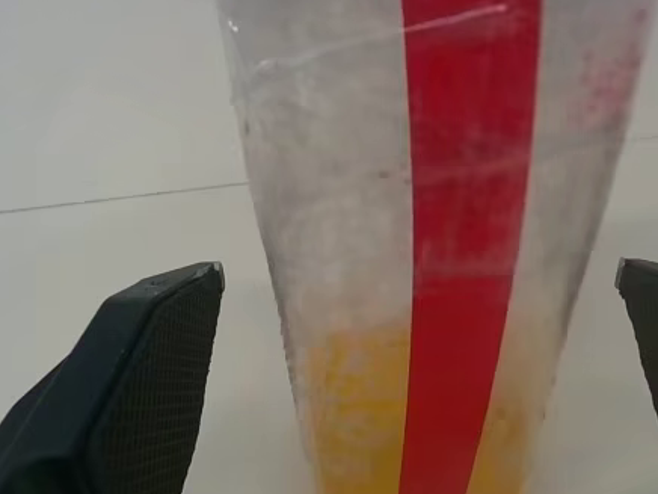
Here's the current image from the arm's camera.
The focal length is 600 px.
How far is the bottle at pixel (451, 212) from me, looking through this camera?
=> 7.1 cm.
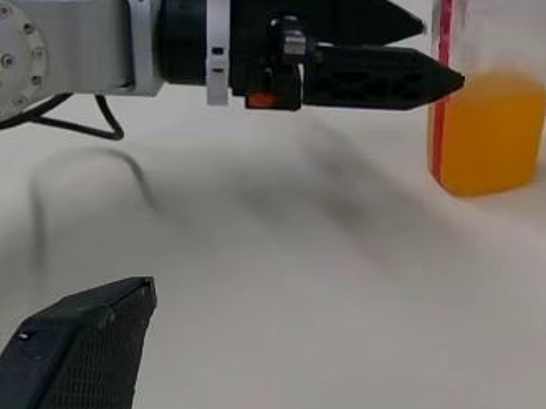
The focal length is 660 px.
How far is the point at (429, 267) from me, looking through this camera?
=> 29.6 cm.
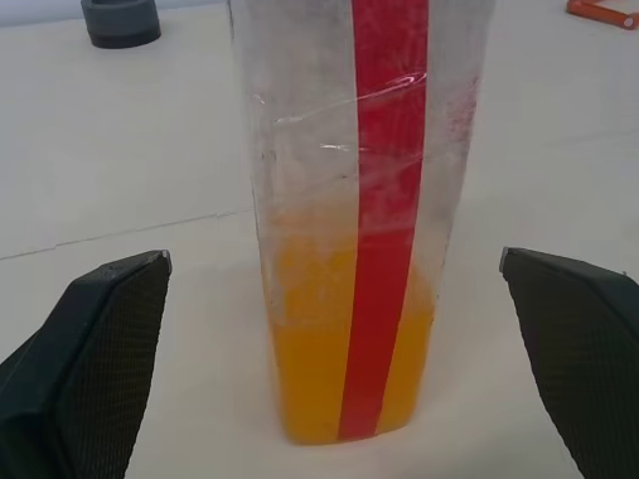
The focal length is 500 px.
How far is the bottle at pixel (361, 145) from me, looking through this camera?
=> 9.5 cm.
